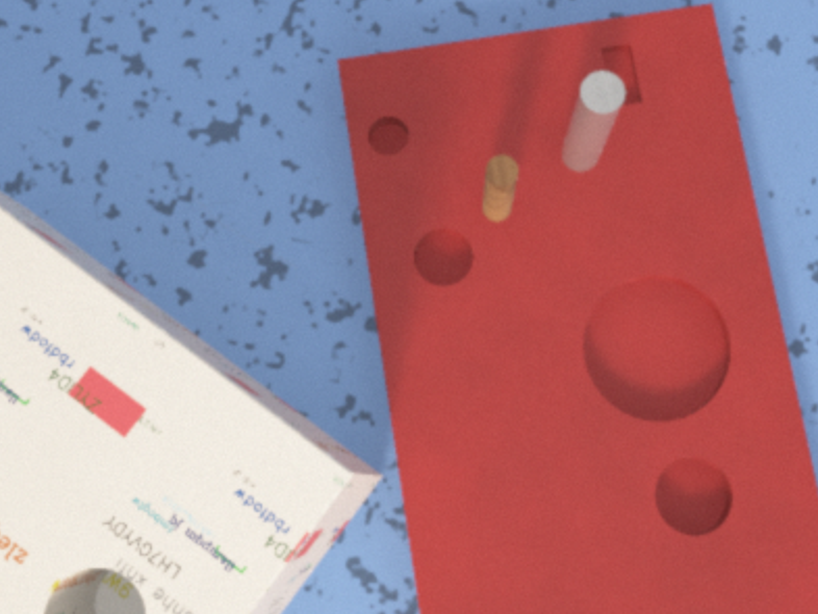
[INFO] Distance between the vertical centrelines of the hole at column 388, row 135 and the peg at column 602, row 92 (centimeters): 5.5
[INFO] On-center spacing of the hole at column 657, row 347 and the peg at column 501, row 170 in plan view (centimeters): 5.9
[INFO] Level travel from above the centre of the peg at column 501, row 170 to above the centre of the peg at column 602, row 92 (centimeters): 2.9
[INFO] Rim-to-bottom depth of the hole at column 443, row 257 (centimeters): 0.6
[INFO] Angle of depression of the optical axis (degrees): 79
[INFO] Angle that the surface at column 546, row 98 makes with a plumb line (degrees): 90
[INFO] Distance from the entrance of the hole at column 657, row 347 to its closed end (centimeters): 0.5
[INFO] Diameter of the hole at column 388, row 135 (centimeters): 1.2
